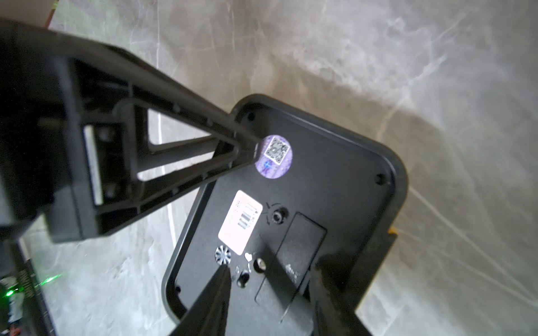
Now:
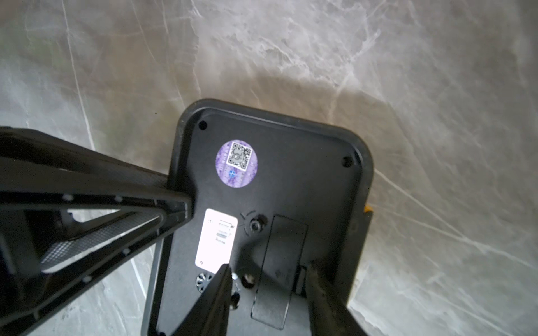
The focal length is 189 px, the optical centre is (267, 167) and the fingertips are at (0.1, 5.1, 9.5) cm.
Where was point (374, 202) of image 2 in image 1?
[418, 235]
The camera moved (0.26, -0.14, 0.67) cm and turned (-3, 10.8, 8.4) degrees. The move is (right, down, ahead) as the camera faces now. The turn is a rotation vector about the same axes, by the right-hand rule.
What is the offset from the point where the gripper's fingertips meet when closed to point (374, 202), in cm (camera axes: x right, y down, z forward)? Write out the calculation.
Same point in image 1: (418, 235)
Lens distortion: small
Corrected for the turn = (418, 235) rotated by (3, -10.8, -8.4) degrees = (372, 199)
Parallax in y = 199 − 202 = -3 px, too small to triangulate
Estimated depth ≈ 12.0 cm
Right of the camera = (x − centre x) × depth ÷ focal length = (374 − 267) × 12.0 ÷ 189 = 6.8 cm
Down from the camera = (y − centre y) × depth ÷ focal length = (202 − 167) × 12.0 ÷ 189 = 2.2 cm
From the fingertips = (right, down, depth) − fingertips = (6.8, 2.2, 12.0) − (0.1, 5.1, 9.5) = (6.7, -2.9, 2.5) cm
Between the fingers? no
